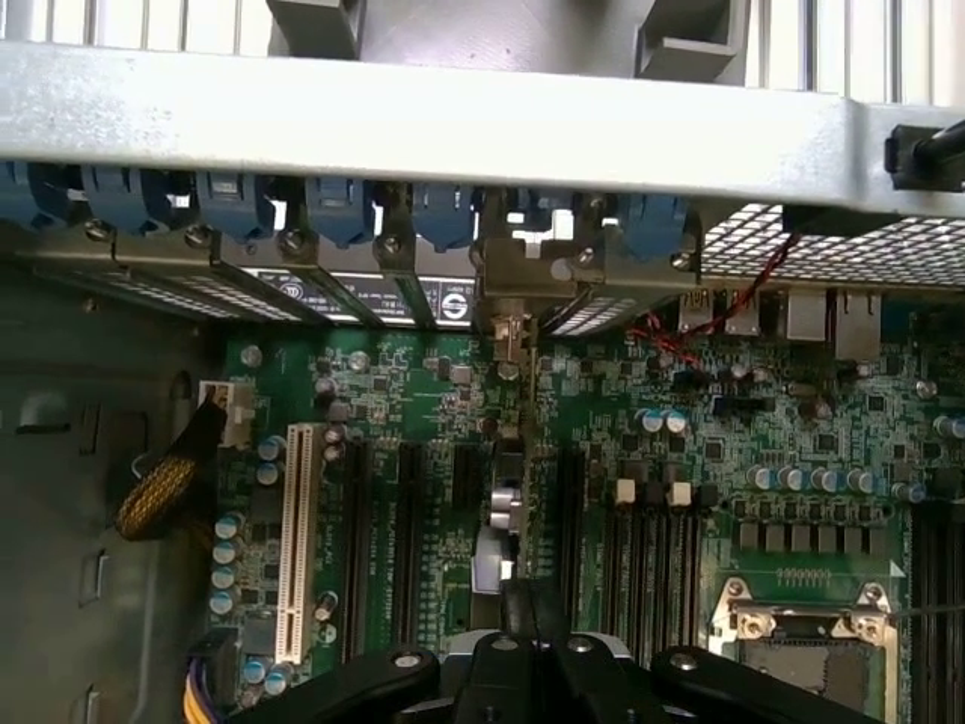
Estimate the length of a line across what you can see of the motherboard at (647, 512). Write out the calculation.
Physical size ~ 27.4 cm
Opposite edges: (220, 503), (911, 519)
Apparent size = sqrt((911 - 220)**2 + (519 - 503)**2) = 691 px
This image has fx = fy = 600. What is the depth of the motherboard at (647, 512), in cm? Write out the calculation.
Distance from the camera = focal length * physical size / apparent size = 600 * 27.4 / 691 = 23.8 cm
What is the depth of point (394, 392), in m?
0.233
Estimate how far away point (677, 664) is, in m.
0.101
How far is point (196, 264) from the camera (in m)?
0.124
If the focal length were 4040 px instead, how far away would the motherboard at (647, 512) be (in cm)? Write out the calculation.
Distance from the camera = focal length * physical size / apparent size = 4040 * 27.4 / 691 = 160.2 cm
